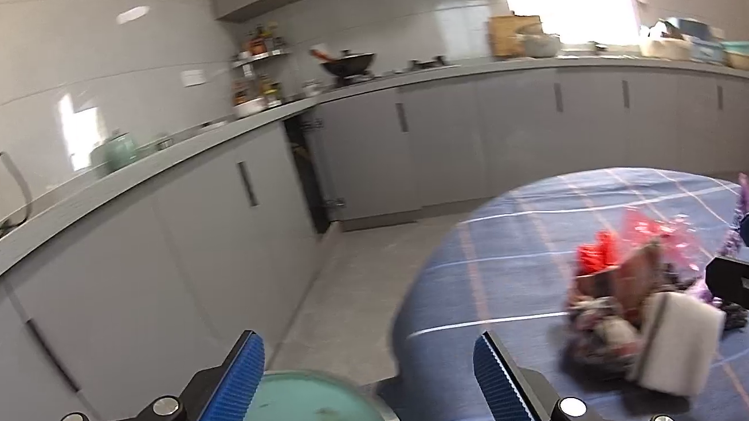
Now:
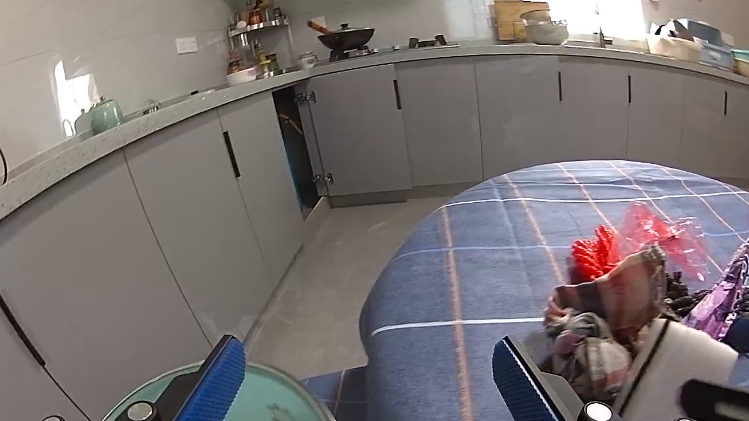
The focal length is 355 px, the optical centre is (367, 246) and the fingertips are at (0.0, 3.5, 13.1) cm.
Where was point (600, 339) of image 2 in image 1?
[615, 318]
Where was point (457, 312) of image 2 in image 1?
[483, 313]
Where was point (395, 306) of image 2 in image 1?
[427, 313]
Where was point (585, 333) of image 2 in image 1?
[605, 312]
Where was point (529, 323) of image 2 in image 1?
[546, 318]
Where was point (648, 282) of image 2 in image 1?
[650, 271]
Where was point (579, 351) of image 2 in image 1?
[598, 328]
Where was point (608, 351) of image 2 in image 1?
[621, 328]
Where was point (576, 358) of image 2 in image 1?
[595, 334]
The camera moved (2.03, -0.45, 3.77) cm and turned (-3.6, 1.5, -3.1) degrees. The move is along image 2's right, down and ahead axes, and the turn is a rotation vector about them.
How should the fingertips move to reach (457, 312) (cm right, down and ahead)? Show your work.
Match in image 1: (483, 313)
Lens distortion: too large to triangulate
Estimated depth ~ 23.7 cm
Right of the camera ~ 6.2 cm
Down from the camera ~ 4.6 cm
Offset = (right, down, depth) - fingertips = (6.2, 4.6, 23.7) - (0.0, 3.5, 13.1) = (6.2, 1.1, 10.6) cm
Between the fingers? no
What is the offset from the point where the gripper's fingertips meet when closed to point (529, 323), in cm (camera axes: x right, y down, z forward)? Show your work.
Match in image 1: (546, 318)
Lens distortion: too large to triangulate
Estimated depth ~ 21.6 cm
Right of the camera ~ 10.9 cm
Down from the camera ~ 5.2 cm
Offset = (right, down, depth) - fingertips = (10.9, 5.2, 21.6) - (0.0, 3.5, 13.1) = (10.9, 1.7, 8.5) cm
Between the fingers? no
